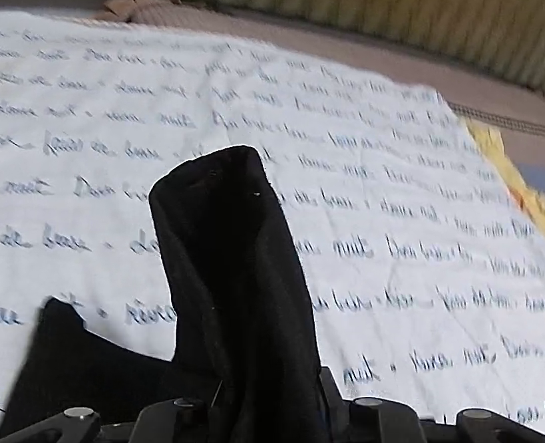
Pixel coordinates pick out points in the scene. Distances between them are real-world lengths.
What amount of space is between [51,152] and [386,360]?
0.346 metres

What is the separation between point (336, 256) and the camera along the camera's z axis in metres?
0.440

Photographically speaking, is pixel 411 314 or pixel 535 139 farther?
pixel 535 139

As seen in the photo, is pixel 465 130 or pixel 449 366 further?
pixel 465 130

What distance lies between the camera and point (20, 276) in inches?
12.49

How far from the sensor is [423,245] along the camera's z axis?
1.652 ft

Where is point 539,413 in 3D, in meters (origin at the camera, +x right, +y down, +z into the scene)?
(0.233, 0.163, 0.365)

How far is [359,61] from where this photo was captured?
111.1 centimetres

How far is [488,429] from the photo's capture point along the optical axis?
0.274ft

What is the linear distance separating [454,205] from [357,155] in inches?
5.59

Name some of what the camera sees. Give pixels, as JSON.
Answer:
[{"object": "pants", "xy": [235, 282]}]

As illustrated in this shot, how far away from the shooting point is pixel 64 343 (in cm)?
28.0

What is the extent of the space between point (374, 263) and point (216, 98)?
11.18 inches

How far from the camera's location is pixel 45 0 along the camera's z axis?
35.40 inches

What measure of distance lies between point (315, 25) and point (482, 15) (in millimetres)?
546

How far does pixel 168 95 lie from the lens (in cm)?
57.0

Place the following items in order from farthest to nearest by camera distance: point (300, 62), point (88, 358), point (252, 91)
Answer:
point (300, 62) > point (252, 91) > point (88, 358)

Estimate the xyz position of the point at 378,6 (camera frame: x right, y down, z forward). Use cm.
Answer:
(27.0, -56.2, 118.8)
